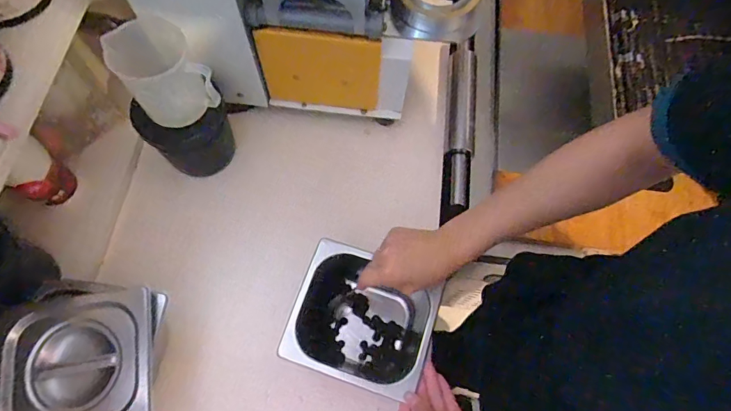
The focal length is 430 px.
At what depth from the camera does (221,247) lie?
71.6 centimetres

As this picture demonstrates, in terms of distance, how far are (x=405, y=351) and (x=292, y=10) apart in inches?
19.03

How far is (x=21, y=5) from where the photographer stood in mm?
487

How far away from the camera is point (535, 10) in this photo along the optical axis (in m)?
0.825

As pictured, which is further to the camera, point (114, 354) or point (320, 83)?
point (320, 83)

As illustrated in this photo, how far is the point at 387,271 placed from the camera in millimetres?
484

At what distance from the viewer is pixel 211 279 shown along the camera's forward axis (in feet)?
2.258

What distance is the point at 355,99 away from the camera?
68.6 centimetres

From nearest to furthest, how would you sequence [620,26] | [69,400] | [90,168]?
[69,400] < [620,26] < [90,168]

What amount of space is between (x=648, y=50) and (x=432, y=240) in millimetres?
436

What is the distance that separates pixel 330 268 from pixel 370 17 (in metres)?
0.348

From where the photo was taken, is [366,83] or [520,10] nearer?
[366,83]

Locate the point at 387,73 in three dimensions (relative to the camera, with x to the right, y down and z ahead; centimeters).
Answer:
(3.1, -19.4, 63.5)

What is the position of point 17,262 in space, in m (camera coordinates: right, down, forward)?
(-0.462, 0.076, 0.562)

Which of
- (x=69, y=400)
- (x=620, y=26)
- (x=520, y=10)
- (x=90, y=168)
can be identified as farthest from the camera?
(x=520, y=10)

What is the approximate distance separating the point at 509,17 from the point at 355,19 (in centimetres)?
43.3

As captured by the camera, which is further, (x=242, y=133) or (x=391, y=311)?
(x=242, y=133)

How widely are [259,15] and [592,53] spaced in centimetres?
50.4

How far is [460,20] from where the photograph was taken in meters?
0.611

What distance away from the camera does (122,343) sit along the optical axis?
50.8 cm

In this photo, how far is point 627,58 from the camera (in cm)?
62.0

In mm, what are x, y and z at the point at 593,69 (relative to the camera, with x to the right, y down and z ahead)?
(354, -212, 681)

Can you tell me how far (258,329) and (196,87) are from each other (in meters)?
0.372
